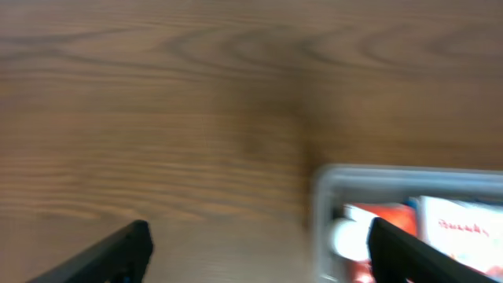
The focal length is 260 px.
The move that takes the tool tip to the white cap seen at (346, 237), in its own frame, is 100 millimeters right, 141 millimeters down and 130 millimeters forward.
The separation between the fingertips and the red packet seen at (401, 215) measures 250 millimeters.
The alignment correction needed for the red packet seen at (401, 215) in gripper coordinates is 163 millimeters right and 123 millimeters down.
